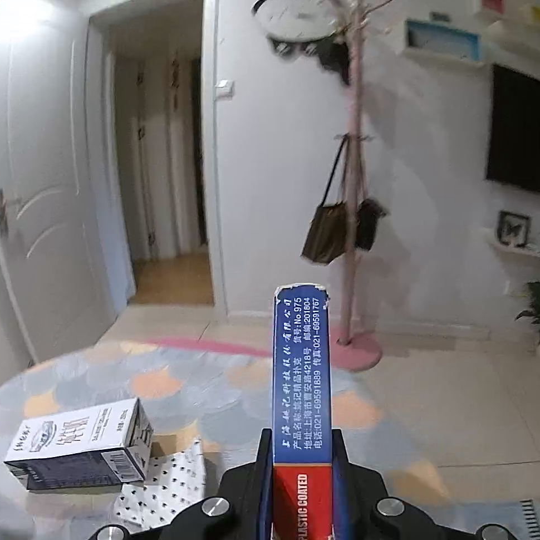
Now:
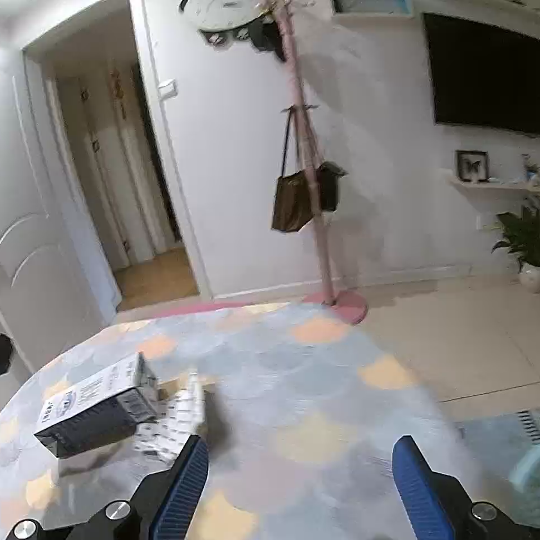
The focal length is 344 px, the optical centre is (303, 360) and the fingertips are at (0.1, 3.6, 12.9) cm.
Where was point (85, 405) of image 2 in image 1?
[64, 449]
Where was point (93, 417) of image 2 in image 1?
[71, 465]
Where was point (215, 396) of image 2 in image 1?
[218, 467]
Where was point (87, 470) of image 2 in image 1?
[59, 518]
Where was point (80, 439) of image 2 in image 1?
[55, 480]
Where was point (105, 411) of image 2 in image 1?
[86, 462]
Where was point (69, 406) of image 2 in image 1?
[47, 441]
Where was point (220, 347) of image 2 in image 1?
[232, 406]
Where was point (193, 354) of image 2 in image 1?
[199, 407]
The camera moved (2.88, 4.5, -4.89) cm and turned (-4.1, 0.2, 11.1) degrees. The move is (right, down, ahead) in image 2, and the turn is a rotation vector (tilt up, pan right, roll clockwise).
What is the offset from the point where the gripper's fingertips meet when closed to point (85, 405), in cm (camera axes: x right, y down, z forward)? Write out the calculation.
Match in image 1: (64, 449)
Lens distortion: too large to triangulate
Depth ≈ 25.8 cm
Right of the camera ≈ -19.3 cm
Down from the camera ≈ 4.0 cm
From the fingertips = (right, down, depth) − fingertips = (-19.3, 4.0, 25.8) − (0.1, 3.6, 12.9) = (-19.4, 0.4, 12.9) cm
Would closing now pinch that exact spot? no
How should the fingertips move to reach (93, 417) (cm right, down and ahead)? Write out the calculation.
Match in image 1: (71, 465)
Lens distortion: too large to triangulate
Depth ≈ 26.0 cm
Right of the camera ≈ -18.6 cm
Down from the camera ≈ 5.1 cm
From the fingertips = (right, down, depth) − fingertips = (-18.6, 5.1, 26.0) − (0.1, 3.6, 12.9) = (-18.7, 1.5, 13.1) cm
Would closing now pinch that exact spot? no
